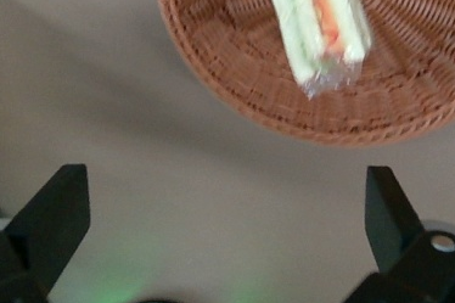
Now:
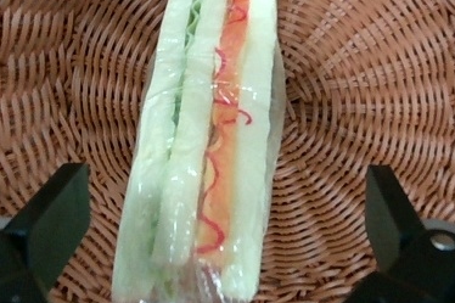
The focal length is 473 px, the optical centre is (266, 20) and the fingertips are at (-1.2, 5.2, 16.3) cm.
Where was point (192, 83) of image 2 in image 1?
out of view
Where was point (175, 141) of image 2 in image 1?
[294, 2]
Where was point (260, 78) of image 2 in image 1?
out of view
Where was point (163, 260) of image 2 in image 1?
[312, 57]
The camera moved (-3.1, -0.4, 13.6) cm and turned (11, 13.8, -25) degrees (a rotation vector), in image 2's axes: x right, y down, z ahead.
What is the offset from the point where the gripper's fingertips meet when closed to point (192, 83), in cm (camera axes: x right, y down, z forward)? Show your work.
In image 1: out of view, so can't triangulate
Estimated depth ≈ 18.5 cm
Right of the camera = (x - centre x) × depth / focal length = (192 - 266) × 18.5 / 473 = -2.9 cm
Down from the camera = (y - centre y) × depth / focal length = (83 - 20) × 18.5 / 473 = 2.5 cm
Offset = (right, down, depth) - fingertips = (-2.9, 2.5, 18.5) - (-1.2, 5.2, 16.3) = (-1.7, -2.7, 2.2) cm
Between the fingers? no
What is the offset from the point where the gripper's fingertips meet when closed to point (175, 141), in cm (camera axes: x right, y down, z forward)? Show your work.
In image 1: (294, 2)
Lens distortion: small
Corrected for the turn = (294, 2) rotated by (-11, -13.8, 25) degrees = (167, 80)
Disparity in y = 80 - 141 = -61 px
Pixels from centre = 80 - 20 = 60 px
Depth = (focal length × move down - pixels from centre × move ahead) / disparity = (473 × (-0.4) - 60 × 13.6) / (-61) = (-189.2 - 816) / (-61) = -1005.2 / (-61) = 16.5 cm
Right of the camera = (x - centre x) × depth / focal length = (175 - 266) × 16.5 / 473 = -3.2 cm
Down from the camera = (y - centre y) × depth / focal length = (141 - 20) × 16.5 / 473 = 4.2 cm
Offset = (right, down, depth) - fingertips = (-3.2, 4.2, 16.5) - (-1.2, 5.2, 16.3) = (-2.0, -1.0, 0.2) cm
Between the fingers? maybe
